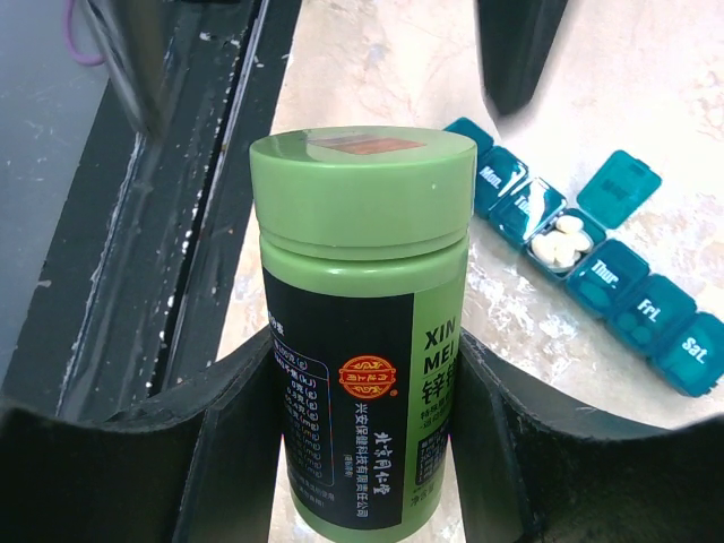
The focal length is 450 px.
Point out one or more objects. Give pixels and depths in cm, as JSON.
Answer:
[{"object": "bottle", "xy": [362, 328], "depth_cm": 9.1}]

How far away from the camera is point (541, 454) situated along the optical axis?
6.4 centimetres

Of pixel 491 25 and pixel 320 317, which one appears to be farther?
pixel 491 25

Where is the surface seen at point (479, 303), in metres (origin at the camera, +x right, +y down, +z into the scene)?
(0.066, 0.016, 0.273)

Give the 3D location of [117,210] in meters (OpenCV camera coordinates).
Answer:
(-0.190, -0.050, 0.330)

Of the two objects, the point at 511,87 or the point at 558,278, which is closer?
the point at 511,87

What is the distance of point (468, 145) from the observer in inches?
3.63

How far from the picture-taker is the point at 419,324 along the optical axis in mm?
94

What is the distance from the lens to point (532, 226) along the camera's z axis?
0.838 ft

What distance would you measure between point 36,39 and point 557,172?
1.487ft

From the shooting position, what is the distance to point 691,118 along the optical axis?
10.95 inches

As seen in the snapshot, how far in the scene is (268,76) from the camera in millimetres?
347

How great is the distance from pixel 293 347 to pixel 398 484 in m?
0.047

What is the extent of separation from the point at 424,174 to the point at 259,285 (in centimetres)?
23.9

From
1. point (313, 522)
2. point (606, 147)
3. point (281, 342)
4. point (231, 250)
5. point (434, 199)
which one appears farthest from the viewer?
point (231, 250)

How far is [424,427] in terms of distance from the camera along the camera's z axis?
0.109 m

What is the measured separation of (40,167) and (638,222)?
0.440 meters

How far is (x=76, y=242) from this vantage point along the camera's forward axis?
0.328 metres
